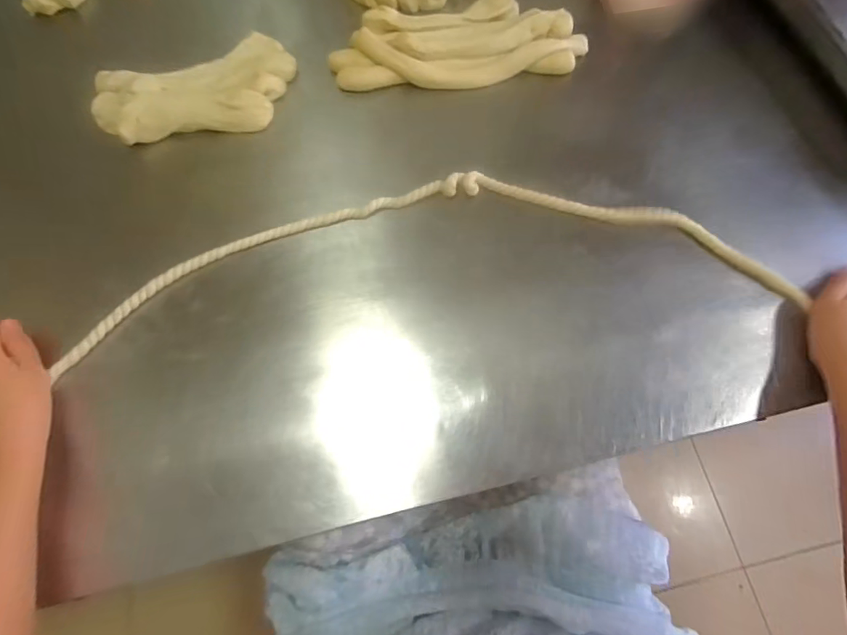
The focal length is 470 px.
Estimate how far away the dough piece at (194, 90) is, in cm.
49.5
